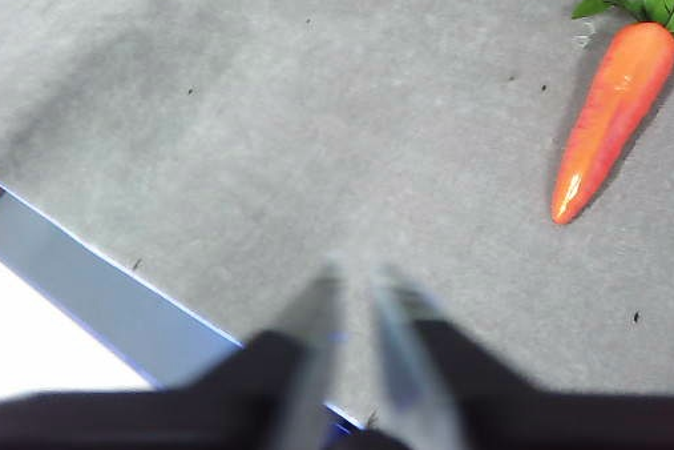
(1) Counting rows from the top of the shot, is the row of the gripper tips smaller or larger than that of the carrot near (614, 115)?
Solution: larger
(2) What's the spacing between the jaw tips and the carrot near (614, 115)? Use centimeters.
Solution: 29
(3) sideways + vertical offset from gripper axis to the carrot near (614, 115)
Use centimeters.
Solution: 16 to the right, then 4 down
